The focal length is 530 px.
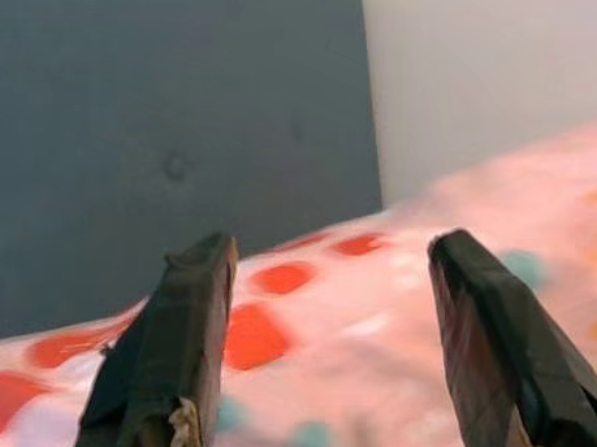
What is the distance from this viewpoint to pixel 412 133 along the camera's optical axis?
0.913 meters

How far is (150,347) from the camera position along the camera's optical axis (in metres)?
0.073

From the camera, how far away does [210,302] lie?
0.272 ft

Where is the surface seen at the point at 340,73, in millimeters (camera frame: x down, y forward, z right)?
(-256, 886, 70)

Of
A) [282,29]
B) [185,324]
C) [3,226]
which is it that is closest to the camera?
[185,324]

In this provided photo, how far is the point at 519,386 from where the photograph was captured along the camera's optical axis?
0.071 m

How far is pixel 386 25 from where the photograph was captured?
34.96 inches

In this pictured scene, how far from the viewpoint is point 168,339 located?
74 mm

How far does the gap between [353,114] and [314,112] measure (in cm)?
9.9

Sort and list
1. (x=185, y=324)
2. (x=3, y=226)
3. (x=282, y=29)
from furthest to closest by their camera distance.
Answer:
(x=282, y=29) → (x=3, y=226) → (x=185, y=324)

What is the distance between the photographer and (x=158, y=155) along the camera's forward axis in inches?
25.76

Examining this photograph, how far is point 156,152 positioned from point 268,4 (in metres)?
0.304

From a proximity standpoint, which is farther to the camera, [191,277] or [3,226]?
[3,226]

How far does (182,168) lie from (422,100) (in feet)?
1.427

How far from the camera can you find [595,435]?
0.065 metres

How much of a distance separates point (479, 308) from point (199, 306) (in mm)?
43

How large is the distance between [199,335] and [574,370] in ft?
0.166

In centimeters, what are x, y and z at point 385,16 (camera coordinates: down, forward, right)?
(-35.5, 88.4, 14.9)

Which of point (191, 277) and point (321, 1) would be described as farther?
point (321, 1)

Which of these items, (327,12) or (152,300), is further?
(327,12)

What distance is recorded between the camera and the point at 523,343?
7.4cm

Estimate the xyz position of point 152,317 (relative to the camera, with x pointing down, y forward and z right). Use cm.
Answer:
(1.4, 7.7, -2.1)
